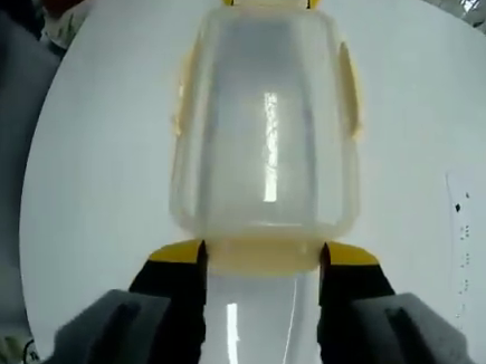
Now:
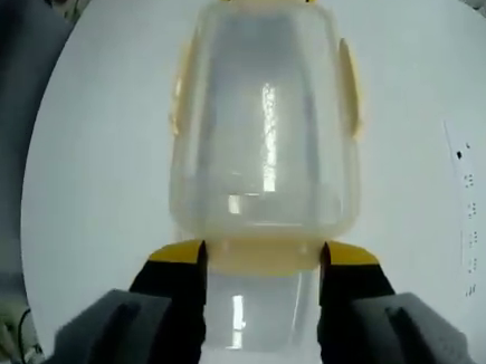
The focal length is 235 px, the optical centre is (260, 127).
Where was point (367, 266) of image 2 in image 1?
on the gripper
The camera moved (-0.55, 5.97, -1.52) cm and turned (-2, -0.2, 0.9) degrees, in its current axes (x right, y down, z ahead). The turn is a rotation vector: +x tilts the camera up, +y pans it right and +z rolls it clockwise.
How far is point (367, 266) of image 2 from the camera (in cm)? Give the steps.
Match in image 1: it moves with the camera, so can't triangulate
Estimated depth ≈ 7.4 cm
